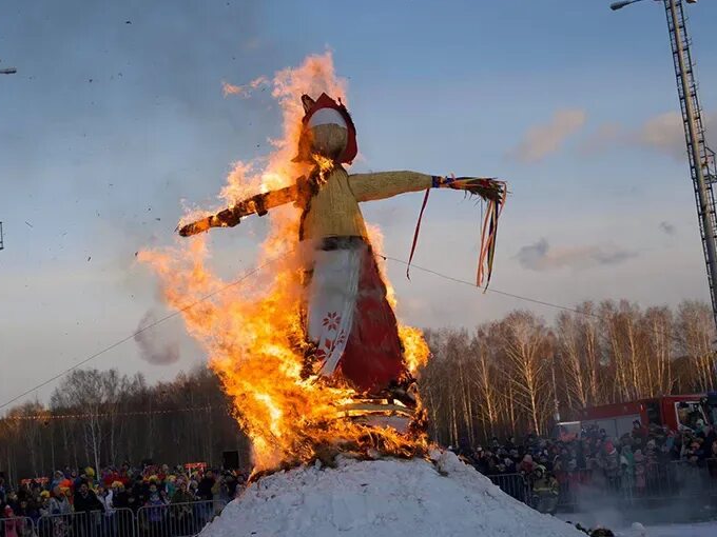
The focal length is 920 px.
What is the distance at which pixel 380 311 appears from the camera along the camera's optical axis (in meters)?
14.8

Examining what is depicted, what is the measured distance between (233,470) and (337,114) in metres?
12.8

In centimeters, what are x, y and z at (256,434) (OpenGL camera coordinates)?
(-170, -278, -1515)

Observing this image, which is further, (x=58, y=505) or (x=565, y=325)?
(x=565, y=325)

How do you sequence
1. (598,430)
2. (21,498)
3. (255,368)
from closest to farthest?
1. (255,368)
2. (21,498)
3. (598,430)

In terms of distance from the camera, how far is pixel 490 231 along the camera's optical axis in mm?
16305

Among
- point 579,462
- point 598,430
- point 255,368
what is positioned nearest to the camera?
point 255,368

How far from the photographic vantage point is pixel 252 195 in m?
15.7

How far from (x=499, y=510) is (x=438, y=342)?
2551 inches

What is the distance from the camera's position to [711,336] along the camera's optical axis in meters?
74.0

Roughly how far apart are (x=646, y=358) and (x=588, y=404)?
5771mm

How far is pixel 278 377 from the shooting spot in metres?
14.5

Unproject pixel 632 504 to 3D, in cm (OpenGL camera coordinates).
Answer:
(706, -614, -2410)

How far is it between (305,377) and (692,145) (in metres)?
24.2

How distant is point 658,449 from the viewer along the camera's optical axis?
24.9 meters

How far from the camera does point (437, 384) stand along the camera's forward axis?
2869 inches

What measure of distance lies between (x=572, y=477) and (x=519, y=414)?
44809 mm

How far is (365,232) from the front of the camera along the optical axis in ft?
50.5

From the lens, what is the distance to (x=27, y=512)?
2106 cm

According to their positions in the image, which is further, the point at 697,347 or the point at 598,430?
the point at 697,347

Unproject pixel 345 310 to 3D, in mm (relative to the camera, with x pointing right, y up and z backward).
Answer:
(-212, -658, -14462)

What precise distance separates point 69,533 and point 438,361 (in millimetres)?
55786
